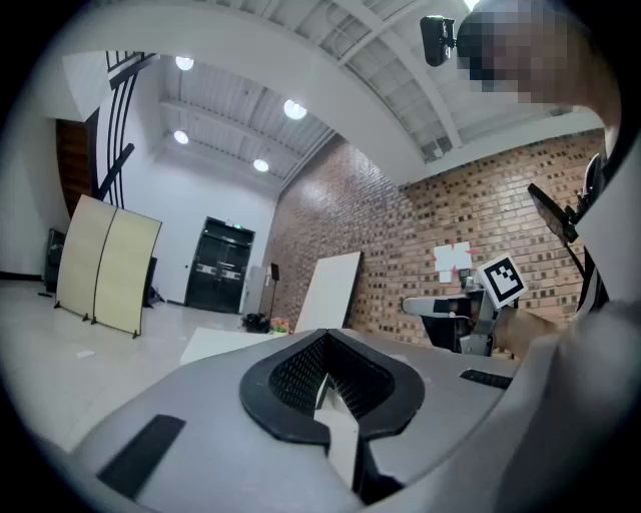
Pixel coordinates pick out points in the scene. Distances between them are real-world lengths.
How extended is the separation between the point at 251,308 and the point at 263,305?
1.787 feet

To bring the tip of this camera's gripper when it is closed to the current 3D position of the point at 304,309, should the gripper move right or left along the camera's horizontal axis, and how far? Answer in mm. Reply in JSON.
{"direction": "left", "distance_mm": 289}

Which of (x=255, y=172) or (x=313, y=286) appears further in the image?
(x=255, y=172)

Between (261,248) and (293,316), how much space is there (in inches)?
156.72

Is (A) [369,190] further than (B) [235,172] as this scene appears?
No

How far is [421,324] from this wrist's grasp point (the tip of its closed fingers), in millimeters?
1398

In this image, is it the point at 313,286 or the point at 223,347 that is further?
the point at 313,286

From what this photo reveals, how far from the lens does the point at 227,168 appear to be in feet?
16.669

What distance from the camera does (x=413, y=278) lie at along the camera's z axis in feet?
4.201

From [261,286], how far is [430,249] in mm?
4881

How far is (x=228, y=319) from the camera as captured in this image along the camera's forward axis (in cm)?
411.8

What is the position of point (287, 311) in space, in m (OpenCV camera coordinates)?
(-0.762, 1.171, 3.035)

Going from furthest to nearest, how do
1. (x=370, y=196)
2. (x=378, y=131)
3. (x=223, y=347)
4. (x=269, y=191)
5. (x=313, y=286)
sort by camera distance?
(x=269, y=191) > (x=313, y=286) > (x=370, y=196) > (x=378, y=131) > (x=223, y=347)

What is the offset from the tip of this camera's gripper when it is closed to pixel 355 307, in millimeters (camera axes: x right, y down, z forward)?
(359, 562, 1623)

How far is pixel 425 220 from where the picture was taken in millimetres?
1297

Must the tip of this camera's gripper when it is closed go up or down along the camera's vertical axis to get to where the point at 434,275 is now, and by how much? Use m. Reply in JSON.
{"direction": "down", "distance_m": 0.114}

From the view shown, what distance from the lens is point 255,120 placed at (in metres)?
3.705

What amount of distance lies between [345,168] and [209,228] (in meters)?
5.120

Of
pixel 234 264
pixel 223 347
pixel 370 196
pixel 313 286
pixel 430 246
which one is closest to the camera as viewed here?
pixel 223 347

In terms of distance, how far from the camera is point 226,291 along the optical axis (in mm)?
4955

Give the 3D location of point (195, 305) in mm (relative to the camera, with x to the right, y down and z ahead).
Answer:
(-4440, 1719, 4189)

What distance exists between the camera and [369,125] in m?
0.999

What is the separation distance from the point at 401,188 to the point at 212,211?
6.066 metres

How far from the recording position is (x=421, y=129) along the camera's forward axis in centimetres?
118.0

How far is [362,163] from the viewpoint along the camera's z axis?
231.3cm

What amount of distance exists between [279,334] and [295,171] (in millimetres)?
5797

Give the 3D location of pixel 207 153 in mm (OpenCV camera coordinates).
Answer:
(-4641, -4066, 4486)
